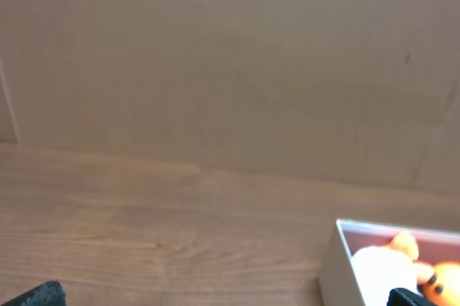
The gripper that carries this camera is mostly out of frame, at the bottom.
- Forward gap along the approach axis between gripper tips and the orange dinosaur toy?
- 19.6 centimetres.
- Should you shift left or right to be lined up with the orange dinosaur toy?
- Right.
